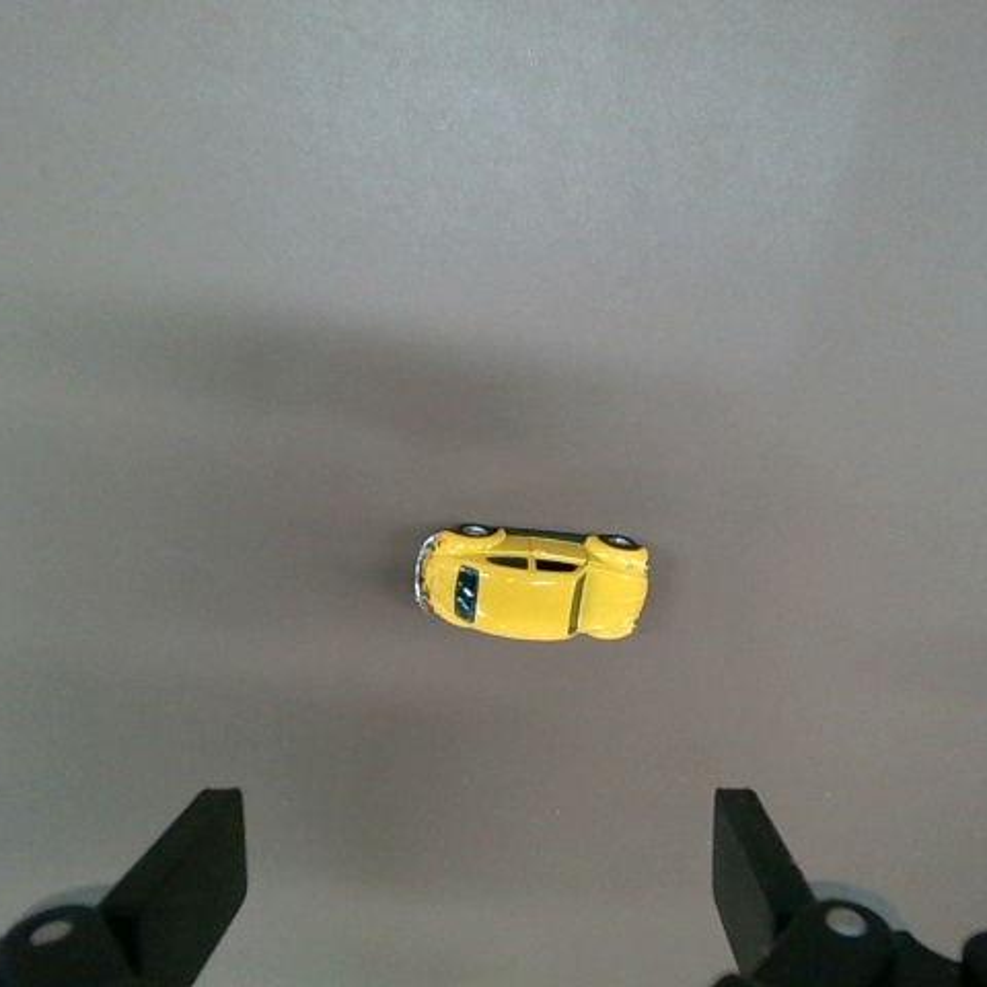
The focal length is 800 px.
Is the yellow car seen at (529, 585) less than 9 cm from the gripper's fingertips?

nope

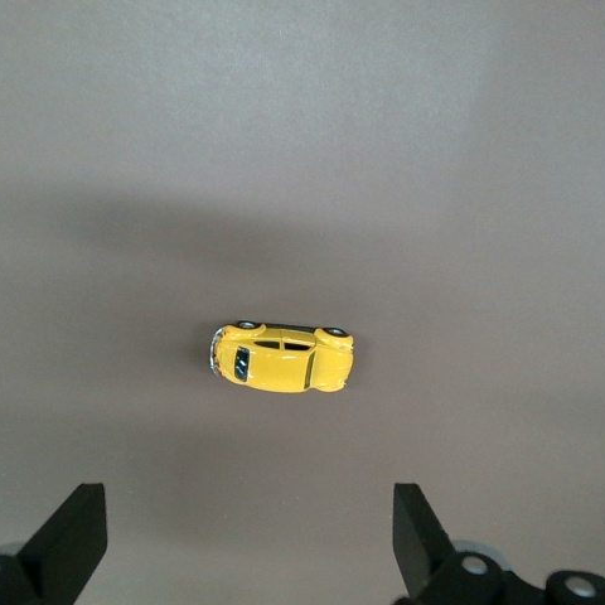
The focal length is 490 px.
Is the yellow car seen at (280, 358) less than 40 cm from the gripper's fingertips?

yep

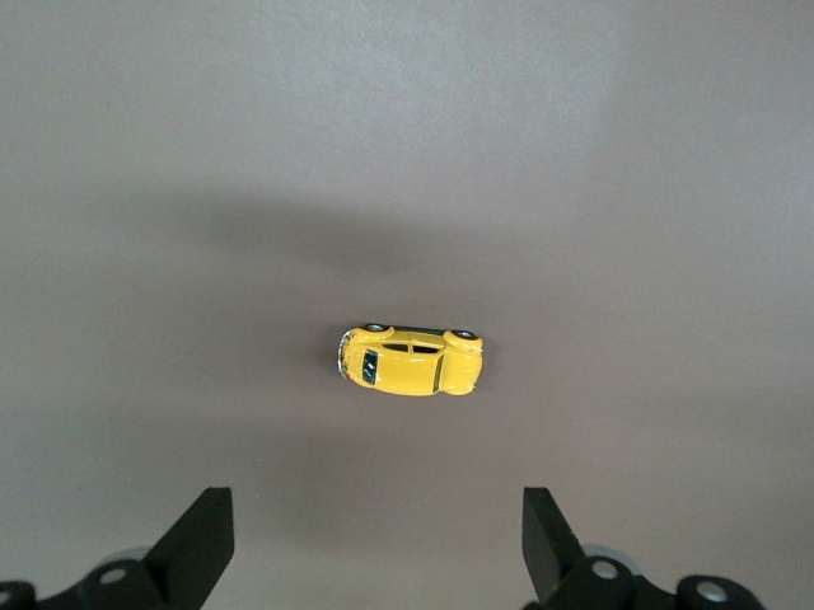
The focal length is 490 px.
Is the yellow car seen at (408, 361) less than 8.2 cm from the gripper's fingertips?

nope

